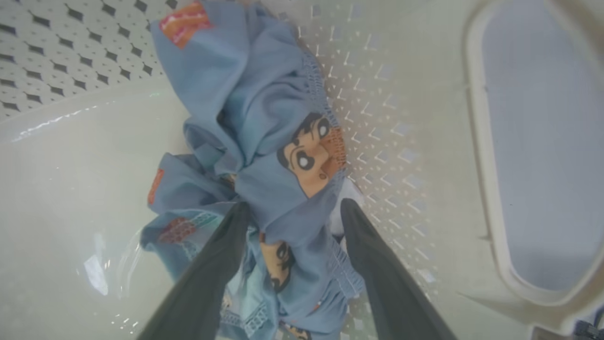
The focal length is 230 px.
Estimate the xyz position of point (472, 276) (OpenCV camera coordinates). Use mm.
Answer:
(73, 41, 98)

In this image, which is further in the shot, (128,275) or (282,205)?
(128,275)

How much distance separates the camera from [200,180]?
11.0 centimetres

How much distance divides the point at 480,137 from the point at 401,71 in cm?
4.1

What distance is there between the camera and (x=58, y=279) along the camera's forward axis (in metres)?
0.16

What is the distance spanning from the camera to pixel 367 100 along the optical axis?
12.0cm

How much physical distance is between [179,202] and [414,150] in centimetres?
11.5

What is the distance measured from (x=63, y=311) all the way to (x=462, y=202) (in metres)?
0.27

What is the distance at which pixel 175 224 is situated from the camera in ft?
0.34

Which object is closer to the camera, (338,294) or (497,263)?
(497,263)

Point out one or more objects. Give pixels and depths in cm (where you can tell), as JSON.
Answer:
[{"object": "clothes", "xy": [264, 94]}, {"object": "basket", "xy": [481, 142], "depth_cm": 8.2}]

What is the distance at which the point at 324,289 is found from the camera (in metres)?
0.11

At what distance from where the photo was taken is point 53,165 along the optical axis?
0.15 m

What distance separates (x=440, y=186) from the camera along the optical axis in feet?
0.33

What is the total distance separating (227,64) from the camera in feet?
0.27

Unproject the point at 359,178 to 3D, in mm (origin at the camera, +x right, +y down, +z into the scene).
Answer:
(37, -2, 151)

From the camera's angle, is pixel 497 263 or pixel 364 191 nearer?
pixel 497 263

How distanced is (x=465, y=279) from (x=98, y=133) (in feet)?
0.79
